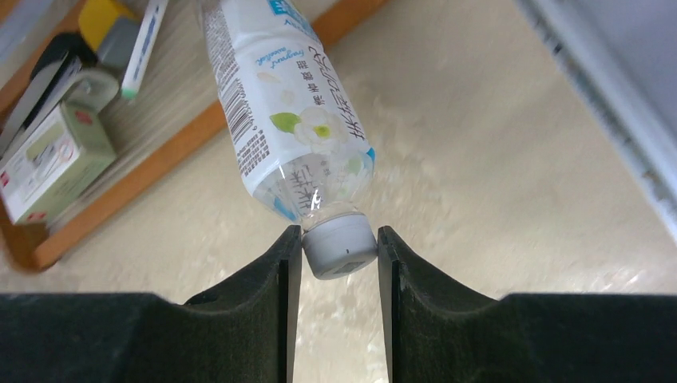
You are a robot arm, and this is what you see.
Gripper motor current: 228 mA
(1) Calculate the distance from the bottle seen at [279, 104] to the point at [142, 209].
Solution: Roughly 10 inches.
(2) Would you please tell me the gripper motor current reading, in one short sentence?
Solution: The gripper motor current is 228 mA.
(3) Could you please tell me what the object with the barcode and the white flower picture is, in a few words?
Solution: A plastic bottle
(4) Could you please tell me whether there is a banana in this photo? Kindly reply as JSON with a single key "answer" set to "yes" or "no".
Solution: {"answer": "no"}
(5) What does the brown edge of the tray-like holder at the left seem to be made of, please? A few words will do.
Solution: Wood, it seems
